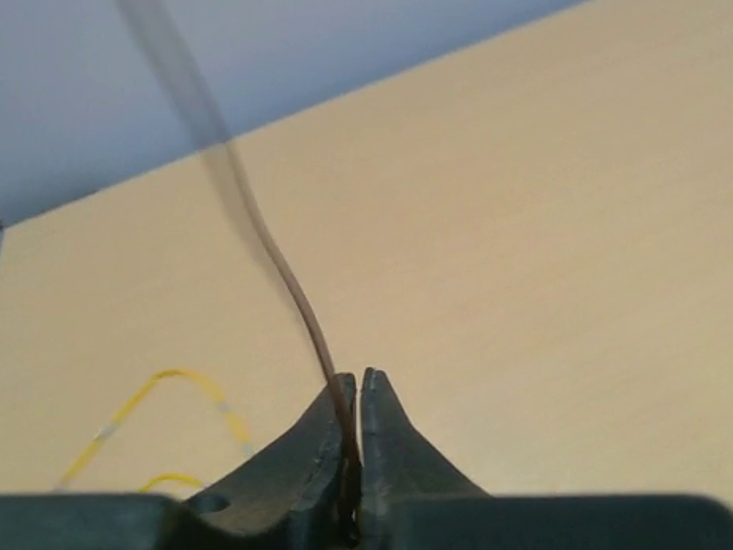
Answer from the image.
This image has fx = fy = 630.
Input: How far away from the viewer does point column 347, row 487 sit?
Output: approx. 3.9 inches
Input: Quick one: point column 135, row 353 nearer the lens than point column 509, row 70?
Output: yes
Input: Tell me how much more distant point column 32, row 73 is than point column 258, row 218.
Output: approx. 3.5 inches
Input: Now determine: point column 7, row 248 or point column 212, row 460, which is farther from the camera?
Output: point column 7, row 248
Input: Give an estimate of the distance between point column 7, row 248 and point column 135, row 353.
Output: approx. 7.7 inches
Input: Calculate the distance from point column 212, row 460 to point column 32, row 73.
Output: approx. 14.1 inches
